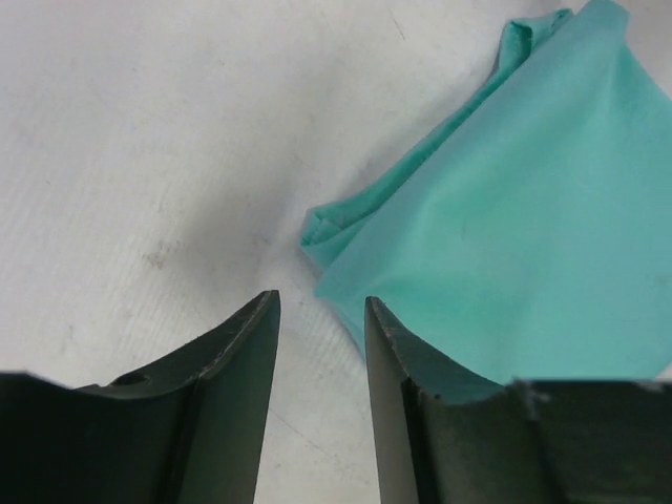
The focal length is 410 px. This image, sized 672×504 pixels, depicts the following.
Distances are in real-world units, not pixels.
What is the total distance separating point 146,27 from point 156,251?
0.373ft

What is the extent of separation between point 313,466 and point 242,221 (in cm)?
15.6

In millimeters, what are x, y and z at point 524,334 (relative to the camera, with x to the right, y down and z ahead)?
(127, 52, 274)

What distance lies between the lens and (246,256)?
230 millimetres

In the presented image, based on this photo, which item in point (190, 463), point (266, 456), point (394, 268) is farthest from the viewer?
point (266, 456)

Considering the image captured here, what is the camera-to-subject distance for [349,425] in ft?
0.839

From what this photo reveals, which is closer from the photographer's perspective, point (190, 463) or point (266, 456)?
point (190, 463)

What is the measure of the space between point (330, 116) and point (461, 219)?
94 mm

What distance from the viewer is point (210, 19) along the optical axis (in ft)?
0.697

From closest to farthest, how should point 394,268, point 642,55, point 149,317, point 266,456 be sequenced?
point 394,268, point 149,317, point 266,456, point 642,55

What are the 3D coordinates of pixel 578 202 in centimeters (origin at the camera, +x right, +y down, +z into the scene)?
(15.9, -3.5, 26.6)

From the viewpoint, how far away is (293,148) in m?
0.230

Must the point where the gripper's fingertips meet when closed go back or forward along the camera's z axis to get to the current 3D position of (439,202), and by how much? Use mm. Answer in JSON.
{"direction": "forward", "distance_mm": 57}

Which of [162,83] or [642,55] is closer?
[162,83]

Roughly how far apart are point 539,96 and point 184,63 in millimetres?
187

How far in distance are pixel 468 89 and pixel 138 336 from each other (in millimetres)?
239

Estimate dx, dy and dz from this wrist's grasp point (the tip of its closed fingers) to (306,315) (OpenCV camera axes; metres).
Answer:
(-0.011, 0.017, 0.092)

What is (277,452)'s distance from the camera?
0.811ft

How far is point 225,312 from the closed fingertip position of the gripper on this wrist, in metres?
0.100

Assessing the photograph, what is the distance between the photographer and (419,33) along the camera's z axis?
0.783ft

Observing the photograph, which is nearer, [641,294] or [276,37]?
[276,37]

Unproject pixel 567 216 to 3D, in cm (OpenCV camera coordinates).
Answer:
(15.3, -2.6, 26.8)

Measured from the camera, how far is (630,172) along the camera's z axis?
0.269 m

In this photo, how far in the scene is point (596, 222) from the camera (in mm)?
275

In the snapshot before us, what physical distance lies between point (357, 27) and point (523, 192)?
13.7 cm

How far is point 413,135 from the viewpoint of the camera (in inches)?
9.63

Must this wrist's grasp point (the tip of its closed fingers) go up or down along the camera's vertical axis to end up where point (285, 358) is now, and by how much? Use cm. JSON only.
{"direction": "down", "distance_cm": 4.2}
